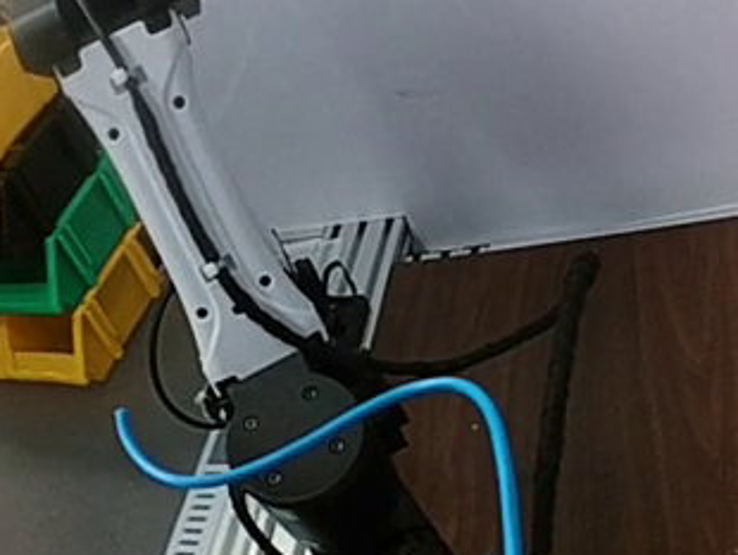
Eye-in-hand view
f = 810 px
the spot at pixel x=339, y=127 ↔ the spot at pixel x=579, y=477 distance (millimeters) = 407
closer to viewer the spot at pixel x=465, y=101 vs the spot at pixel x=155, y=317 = spot at pixel x=465, y=101
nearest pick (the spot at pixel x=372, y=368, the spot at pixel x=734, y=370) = spot at pixel x=372, y=368
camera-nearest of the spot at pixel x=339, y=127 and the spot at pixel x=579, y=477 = spot at pixel x=579, y=477
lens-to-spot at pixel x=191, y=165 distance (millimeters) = 364
